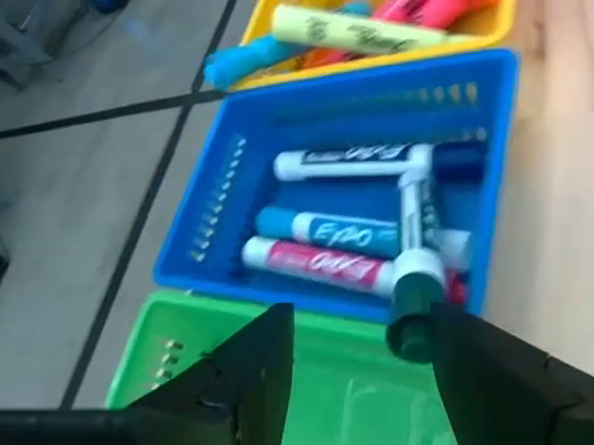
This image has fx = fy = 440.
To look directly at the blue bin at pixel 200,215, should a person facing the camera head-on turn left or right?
right
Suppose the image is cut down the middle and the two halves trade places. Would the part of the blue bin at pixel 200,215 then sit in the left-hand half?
no
